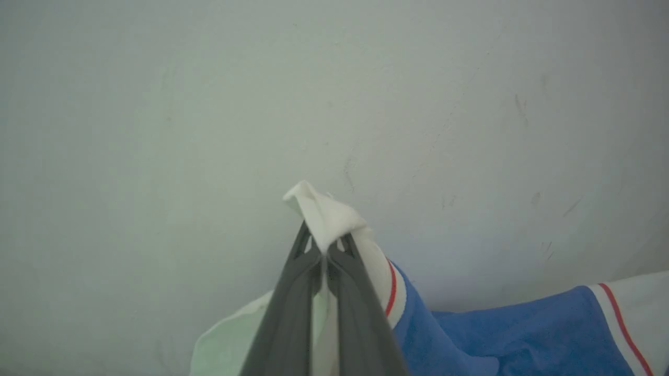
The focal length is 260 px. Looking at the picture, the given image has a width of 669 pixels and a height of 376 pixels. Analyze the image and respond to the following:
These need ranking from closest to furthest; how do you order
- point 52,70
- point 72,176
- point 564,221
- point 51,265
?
point 52,70
point 72,176
point 51,265
point 564,221

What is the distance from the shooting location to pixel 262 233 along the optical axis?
21.4 cm

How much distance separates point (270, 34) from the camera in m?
0.15

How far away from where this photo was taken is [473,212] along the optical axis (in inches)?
9.34

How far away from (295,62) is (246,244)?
0.15 m

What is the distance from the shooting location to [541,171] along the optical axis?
22.9 cm

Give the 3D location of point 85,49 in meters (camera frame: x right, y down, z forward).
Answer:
(-0.143, -0.077, 0.143)

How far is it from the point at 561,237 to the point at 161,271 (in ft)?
1.30

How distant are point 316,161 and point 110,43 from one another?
0.466 ft

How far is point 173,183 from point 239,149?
5.4 centimetres

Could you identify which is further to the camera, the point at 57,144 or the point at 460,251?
the point at 460,251

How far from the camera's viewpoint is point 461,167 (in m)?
0.21

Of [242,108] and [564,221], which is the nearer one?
[242,108]

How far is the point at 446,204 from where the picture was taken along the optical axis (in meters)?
0.23

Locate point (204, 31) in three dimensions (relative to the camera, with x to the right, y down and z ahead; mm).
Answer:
(-75, -88, 149)

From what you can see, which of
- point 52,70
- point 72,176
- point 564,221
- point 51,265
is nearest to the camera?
point 52,70

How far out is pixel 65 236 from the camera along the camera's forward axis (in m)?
0.19

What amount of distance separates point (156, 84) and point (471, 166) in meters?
0.24

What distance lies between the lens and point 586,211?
0.855 ft

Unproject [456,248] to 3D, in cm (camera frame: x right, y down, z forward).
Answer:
(12.2, 6.5, 25.4)

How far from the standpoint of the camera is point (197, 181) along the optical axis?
18.7 centimetres

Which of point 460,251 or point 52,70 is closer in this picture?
point 52,70

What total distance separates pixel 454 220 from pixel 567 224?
139 mm
